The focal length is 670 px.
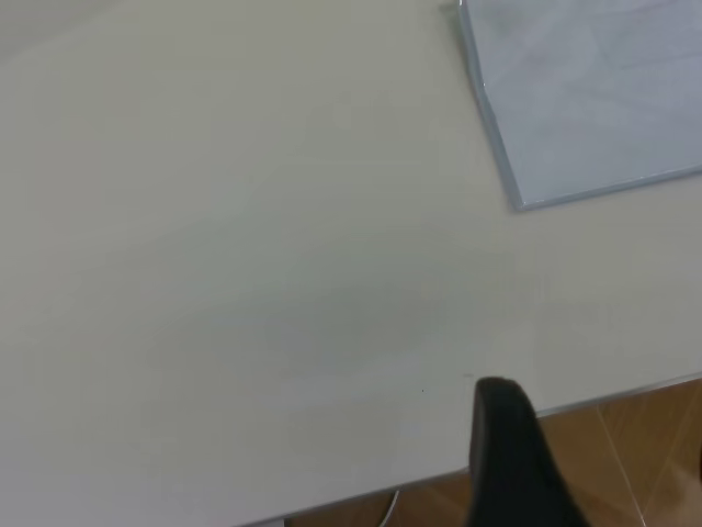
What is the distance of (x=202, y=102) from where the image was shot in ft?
1.991

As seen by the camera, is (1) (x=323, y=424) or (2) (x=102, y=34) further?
(2) (x=102, y=34)

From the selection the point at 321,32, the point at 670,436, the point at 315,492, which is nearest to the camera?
the point at 315,492

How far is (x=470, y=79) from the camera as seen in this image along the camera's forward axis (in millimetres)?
595

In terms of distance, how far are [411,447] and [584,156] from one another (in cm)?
27.5

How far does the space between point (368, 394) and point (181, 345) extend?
14.8 centimetres

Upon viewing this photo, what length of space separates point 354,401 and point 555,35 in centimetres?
37.0

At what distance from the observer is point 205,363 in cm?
50.5

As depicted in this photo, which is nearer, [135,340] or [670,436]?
[135,340]

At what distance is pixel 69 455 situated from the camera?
1.587 ft

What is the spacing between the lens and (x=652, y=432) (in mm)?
1435

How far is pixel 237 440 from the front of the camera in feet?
1.573

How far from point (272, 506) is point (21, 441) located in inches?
7.52

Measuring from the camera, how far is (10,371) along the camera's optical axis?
513mm

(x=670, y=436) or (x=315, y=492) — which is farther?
(x=670, y=436)

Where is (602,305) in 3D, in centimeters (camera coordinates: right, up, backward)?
(18.2, -2.6, -50.4)

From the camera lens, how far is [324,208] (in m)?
0.554

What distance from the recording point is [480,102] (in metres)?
0.581

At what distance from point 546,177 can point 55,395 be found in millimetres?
416

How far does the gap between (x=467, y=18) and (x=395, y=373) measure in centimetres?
33.6

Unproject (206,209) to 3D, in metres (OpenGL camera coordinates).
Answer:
(-0.127, 0.052, -0.561)

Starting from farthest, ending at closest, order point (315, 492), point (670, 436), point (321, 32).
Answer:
point (670, 436) > point (321, 32) > point (315, 492)

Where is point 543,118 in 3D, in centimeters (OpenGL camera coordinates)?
(15.6, 12.9, -56.9)
